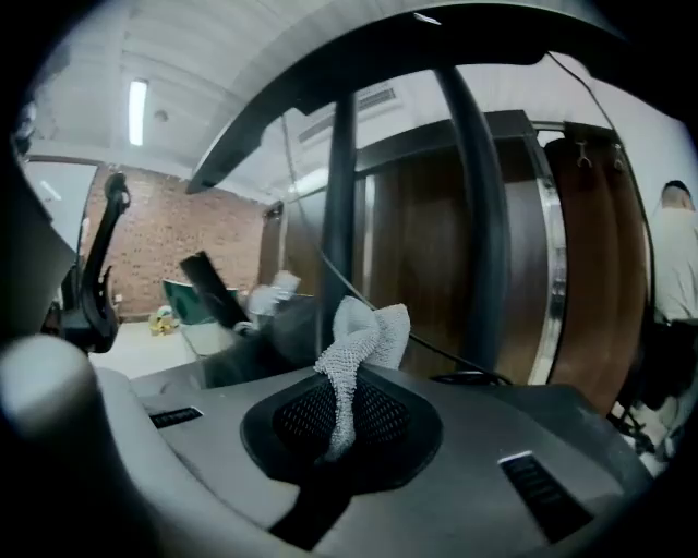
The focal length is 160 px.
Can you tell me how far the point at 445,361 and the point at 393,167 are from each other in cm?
45.8

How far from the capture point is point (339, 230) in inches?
9.49

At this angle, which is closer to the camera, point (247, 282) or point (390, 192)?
point (390, 192)

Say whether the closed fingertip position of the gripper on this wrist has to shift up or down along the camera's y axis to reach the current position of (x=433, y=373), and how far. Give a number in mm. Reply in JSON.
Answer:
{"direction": "down", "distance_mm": 154}

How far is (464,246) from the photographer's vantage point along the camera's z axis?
0.274 m

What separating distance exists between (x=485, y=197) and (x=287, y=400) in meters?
0.270

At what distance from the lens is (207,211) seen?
2621 mm

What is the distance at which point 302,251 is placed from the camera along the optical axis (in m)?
0.554

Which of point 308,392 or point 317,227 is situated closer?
point 308,392

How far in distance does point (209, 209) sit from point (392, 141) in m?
3.905

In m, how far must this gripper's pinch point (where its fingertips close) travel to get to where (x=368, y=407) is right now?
0.039

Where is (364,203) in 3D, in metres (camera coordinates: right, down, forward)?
(0.040, -0.190, 0.403)

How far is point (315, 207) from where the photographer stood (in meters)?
0.524

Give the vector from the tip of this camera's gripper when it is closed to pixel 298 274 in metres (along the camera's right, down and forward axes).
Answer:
(-0.172, -0.062, 0.456)

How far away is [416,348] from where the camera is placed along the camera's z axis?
1.066 feet

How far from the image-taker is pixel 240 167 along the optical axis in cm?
261.1

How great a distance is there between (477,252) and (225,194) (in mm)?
4349

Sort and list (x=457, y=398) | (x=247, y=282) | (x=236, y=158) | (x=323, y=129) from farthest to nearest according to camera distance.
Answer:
(x=247, y=282) → (x=323, y=129) → (x=236, y=158) → (x=457, y=398)

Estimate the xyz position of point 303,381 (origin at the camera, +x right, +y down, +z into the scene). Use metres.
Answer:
(-0.025, 0.058, 0.080)

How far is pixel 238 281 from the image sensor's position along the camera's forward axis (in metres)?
3.271

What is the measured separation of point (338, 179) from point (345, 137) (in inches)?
3.69

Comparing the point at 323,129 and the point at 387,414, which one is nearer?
the point at 387,414

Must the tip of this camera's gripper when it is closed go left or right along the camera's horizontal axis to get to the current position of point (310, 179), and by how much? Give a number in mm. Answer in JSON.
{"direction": "left", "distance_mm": 139}

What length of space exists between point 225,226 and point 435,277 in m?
4.051

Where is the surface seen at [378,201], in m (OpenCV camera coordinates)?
(0.072, -0.185, 0.378)

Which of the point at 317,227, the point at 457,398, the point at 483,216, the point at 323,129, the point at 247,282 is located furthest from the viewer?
the point at 247,282

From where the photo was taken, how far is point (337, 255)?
24.0cm
